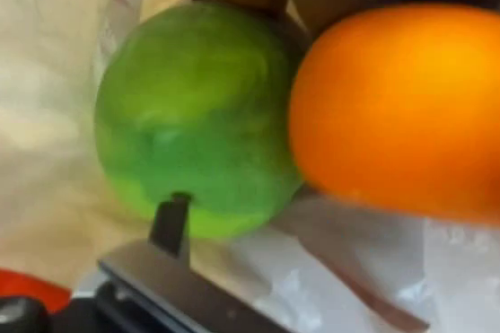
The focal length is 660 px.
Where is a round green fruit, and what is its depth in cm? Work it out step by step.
Position in the image: (190, 128)
Opposite edges: (196, 2), (198, 237)
Apparent size = √((198 - 196)² + (237 - 2)²) = 235 px
Actual size ≈ 7.3 cm
Depth = focal length · actual size / apparent size = 660 · 7.3 / 235 = 20.5 cm
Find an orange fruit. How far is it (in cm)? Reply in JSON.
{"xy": [434, 106], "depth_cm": 16.2}
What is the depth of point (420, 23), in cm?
16.9
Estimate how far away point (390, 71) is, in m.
0.167
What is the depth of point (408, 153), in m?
0.166
